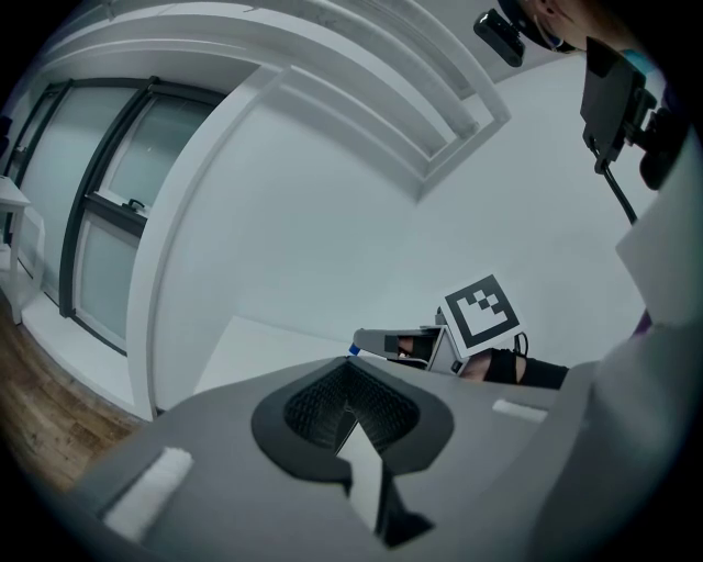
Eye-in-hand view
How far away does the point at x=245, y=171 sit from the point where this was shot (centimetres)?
46.9 centimetres

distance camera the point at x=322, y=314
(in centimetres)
67.0 centimetres

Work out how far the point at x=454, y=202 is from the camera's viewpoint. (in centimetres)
61.3 centimetres

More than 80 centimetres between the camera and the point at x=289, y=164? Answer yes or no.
No

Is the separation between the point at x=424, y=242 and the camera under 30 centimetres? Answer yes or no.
No

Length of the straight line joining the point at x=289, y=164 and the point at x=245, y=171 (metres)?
0.163 metres

